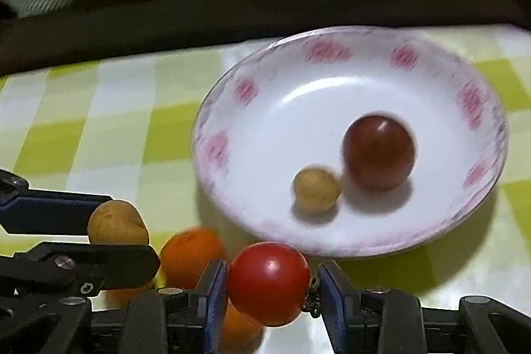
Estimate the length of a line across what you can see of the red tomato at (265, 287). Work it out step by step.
Real span ≈ 2.5 cm
Edges: (255, 320), (279, 243)
Apparent span = sqrt((279 - 255)^2 + (320 - 243)^2) = 81 px
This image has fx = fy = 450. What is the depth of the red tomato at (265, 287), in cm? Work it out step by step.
Depth = focal length * real span / apparent span = 450 * 2.5 / 81 = 13.9 cm
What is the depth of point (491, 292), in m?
0.20
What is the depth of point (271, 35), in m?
0.36
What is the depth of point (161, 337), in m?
0.07
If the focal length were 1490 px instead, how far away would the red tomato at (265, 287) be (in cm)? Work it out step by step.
Depth = focal length * real span / apparent span = 1490 * 2.5 / 81 = 46.0 cm
